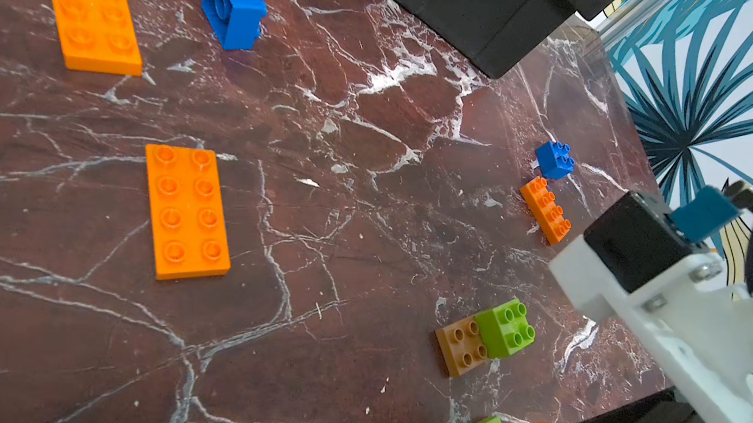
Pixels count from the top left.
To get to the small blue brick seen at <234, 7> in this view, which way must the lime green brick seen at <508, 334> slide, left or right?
Left.
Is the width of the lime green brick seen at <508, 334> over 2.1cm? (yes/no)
Yes.
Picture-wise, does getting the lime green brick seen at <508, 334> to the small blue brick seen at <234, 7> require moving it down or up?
Up.
